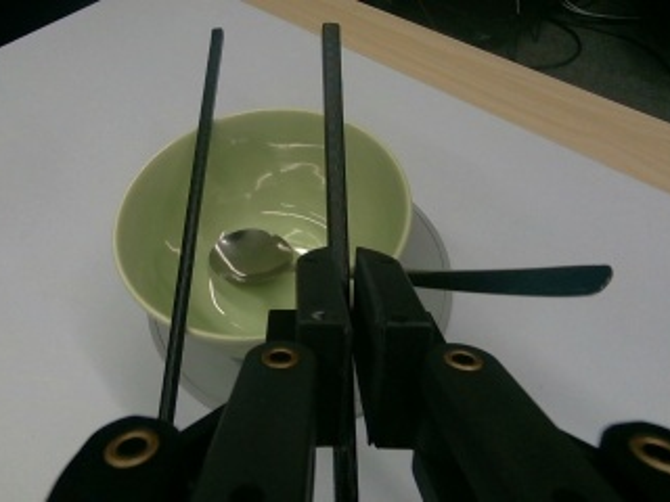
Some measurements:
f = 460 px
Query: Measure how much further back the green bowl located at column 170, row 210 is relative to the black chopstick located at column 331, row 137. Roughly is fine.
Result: 9 cm
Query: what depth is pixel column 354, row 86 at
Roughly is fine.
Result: 34 cm
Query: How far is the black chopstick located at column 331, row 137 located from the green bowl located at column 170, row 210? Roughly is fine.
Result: 12 cm
